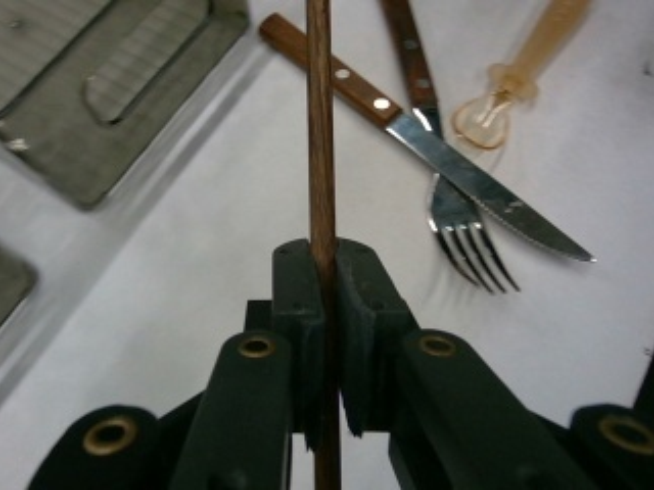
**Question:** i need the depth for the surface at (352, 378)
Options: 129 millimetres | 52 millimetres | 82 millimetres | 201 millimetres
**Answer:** 82 millimetres

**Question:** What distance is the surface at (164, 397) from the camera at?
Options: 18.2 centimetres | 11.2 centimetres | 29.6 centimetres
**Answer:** 18.2 centimetres

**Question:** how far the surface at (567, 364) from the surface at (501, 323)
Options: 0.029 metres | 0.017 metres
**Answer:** 0.029 metres

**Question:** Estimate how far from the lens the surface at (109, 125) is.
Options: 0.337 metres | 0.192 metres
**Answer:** 0.192 metres

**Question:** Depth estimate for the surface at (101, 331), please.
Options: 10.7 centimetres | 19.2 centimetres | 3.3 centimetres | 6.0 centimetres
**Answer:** 19.2 centimetres

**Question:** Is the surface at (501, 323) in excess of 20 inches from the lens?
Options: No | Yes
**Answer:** No

